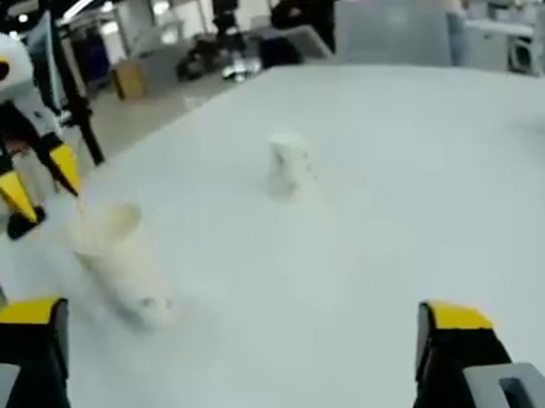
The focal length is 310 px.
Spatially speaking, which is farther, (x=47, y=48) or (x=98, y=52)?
(x=98, y=52)

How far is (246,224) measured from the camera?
390mm

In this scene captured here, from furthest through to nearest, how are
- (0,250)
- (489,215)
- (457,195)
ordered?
1. (0,250)
2. (457,195)
3. (489,215)

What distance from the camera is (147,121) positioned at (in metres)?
3.664

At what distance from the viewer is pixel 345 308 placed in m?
0.263

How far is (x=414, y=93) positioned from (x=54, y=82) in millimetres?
847

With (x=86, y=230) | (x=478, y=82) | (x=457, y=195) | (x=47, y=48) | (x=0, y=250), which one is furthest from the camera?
(x=478, y=82)

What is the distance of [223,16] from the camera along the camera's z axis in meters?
4.380

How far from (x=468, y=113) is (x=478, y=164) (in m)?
0.220

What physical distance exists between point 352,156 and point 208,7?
229.12 inches

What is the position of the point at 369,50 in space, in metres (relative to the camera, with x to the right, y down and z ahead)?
(0.373, -0.552, 0.996)

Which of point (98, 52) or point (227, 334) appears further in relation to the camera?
point (98, 52)

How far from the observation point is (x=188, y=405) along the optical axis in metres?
0.203

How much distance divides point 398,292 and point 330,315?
6.7 cm

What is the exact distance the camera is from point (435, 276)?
266 mm

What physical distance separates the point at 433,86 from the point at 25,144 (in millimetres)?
878

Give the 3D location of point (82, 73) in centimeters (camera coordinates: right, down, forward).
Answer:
(-345.5, -233.8, 448.3)

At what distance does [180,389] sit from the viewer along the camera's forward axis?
0.707 ft

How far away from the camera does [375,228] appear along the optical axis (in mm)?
340

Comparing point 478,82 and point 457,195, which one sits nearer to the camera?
point 457,195

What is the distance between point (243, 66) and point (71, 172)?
5.207 meters

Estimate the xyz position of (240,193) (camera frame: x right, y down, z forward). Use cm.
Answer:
(-4.6, -1.5, 45.1)

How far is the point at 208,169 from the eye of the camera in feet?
1.759
